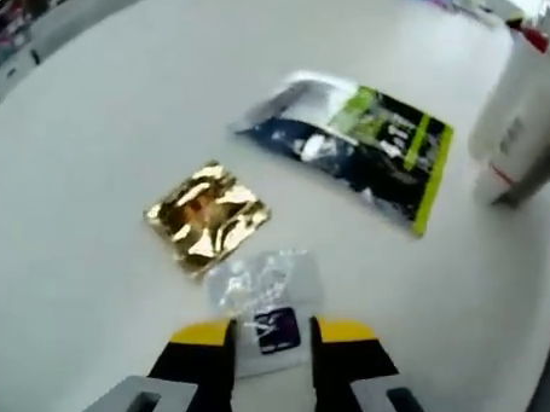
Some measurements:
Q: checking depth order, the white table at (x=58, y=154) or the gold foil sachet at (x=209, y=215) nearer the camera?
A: the gold foil sachet
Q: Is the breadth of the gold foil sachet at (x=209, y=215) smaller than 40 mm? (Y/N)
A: N
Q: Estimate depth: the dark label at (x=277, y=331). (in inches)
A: around 4.8 in
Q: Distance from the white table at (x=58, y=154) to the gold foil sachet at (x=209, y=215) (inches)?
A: around 8.0 in
